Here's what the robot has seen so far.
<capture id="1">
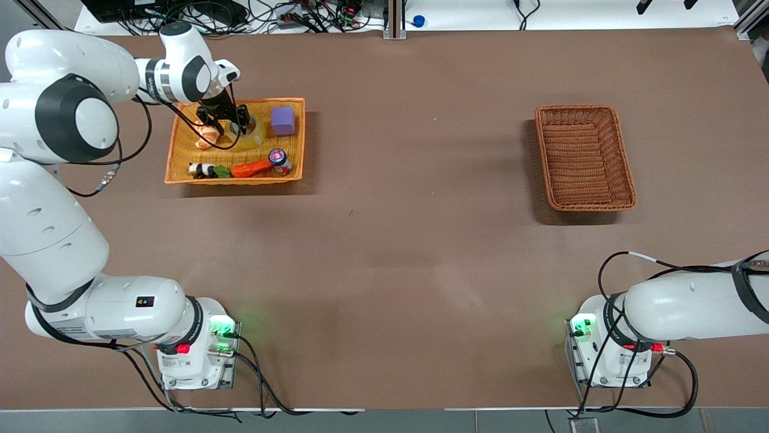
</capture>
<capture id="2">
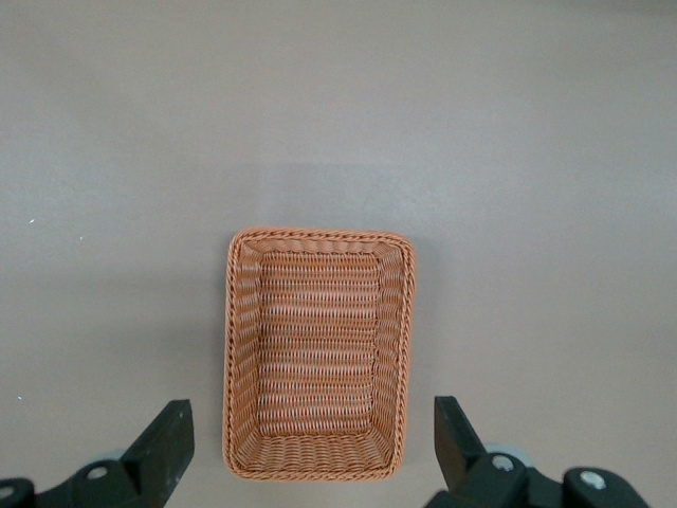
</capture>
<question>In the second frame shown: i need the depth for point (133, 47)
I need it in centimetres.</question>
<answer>56.3 centimetres</answer>
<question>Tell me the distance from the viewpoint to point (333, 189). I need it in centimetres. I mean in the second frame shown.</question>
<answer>58.8 centimetres</answer>
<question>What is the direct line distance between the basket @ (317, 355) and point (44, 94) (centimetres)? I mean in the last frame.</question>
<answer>52.8 centimetres</answer>
